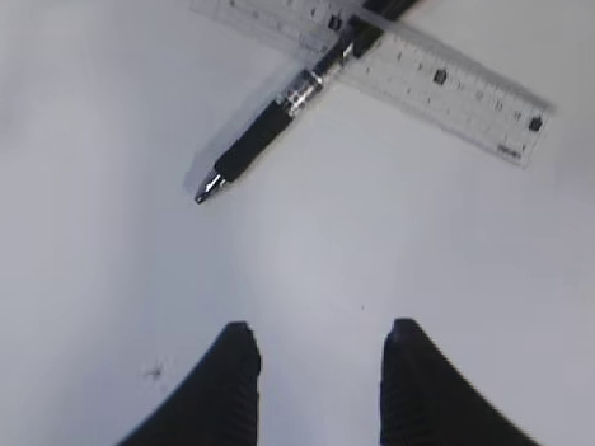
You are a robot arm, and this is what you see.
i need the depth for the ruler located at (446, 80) roughly 26.3 cm
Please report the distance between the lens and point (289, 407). roughly 29.7 cm
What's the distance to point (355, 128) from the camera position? roughly 26.8 cm
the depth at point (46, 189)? roughly 26.9 cm
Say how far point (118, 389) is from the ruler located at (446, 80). roughly 20.1 cm
